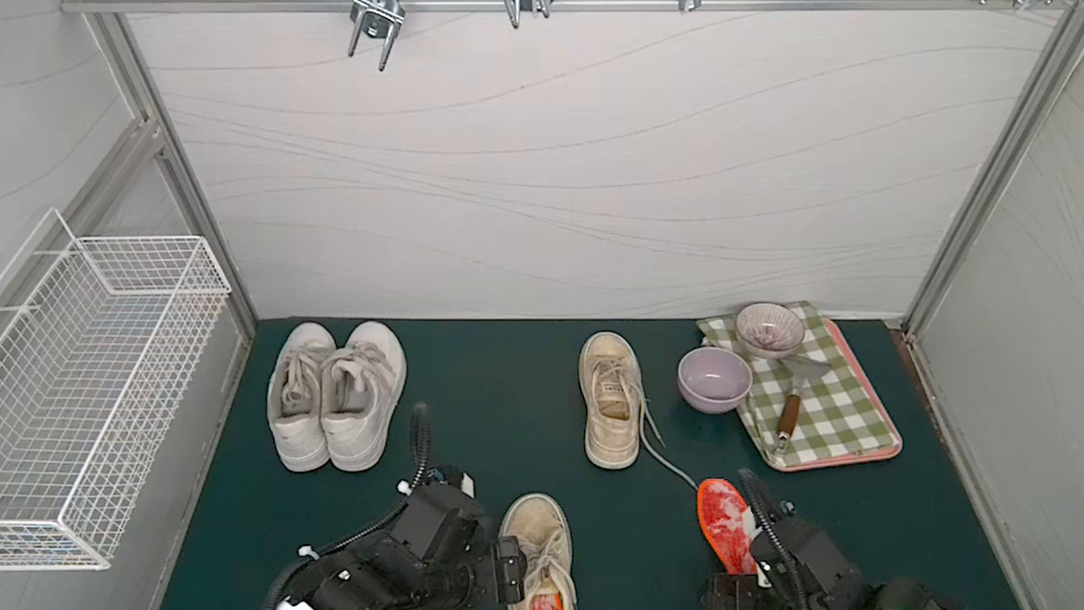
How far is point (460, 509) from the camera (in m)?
0.60
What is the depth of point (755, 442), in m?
1.06
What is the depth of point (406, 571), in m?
0.59
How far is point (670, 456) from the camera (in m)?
1.06
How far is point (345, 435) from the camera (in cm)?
98.2
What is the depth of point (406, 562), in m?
0.59
